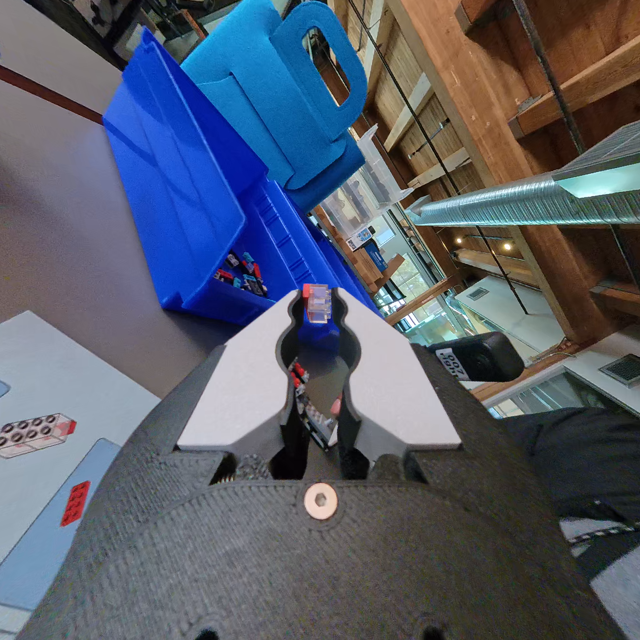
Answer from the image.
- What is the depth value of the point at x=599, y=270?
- 350 cm
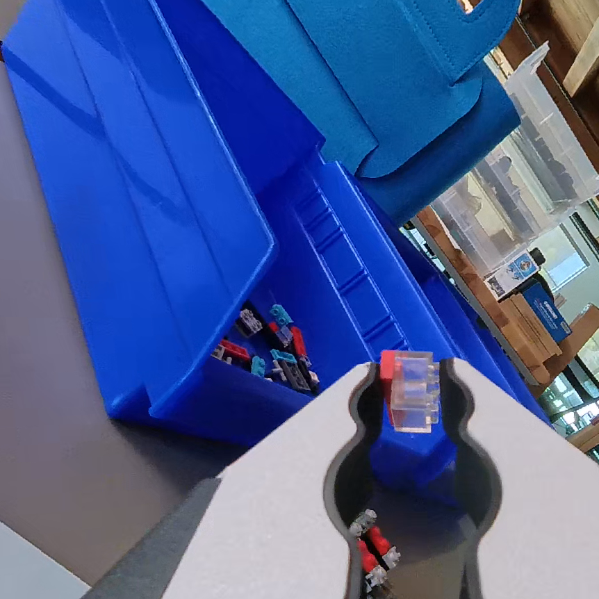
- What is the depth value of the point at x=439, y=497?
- 42 cm
